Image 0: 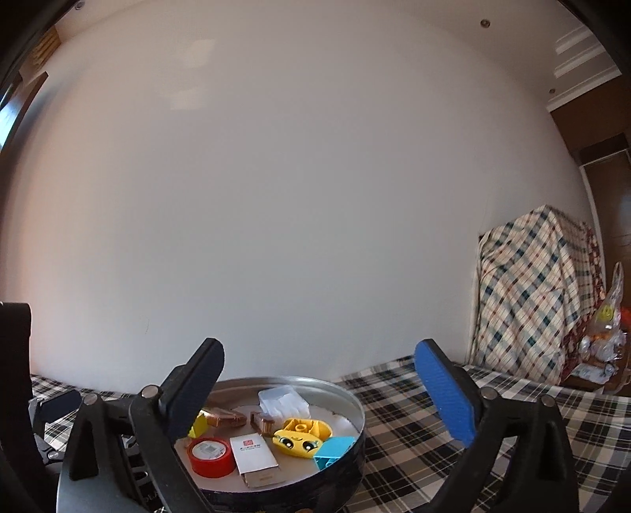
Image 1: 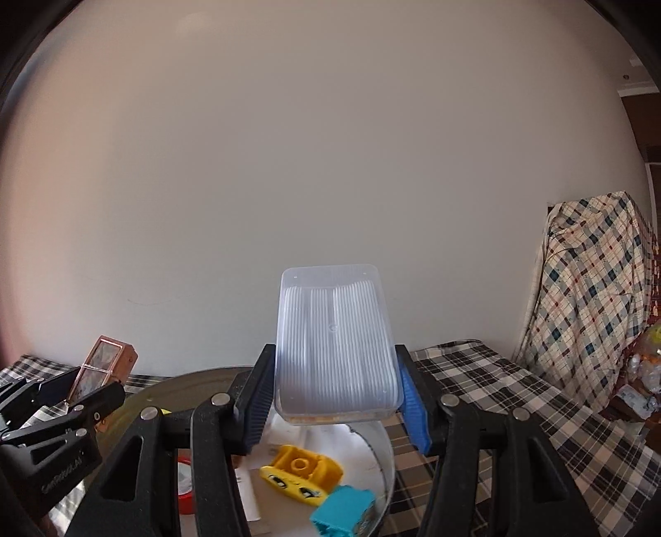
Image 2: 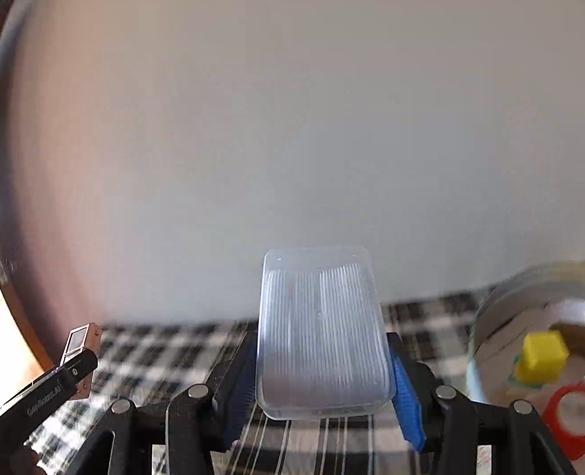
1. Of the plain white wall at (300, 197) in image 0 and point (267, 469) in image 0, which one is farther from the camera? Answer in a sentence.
Ranking point (267, 469) in image 0 and the plain white wall at (300, 197) in image 0 by depth, the farther comes out as the plain white wall at (300, 197) in image 0.
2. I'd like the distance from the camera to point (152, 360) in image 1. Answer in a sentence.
The depth of point (152, 360) in image 1 is 34.0 cm.
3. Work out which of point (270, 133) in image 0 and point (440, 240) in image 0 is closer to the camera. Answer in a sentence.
From the camera's viewpoint, the closer of point (270, 133) in image 0 and point (440, 240) in image 0 is point (270, 133) in image 0.
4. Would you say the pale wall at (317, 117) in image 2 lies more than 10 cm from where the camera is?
yes
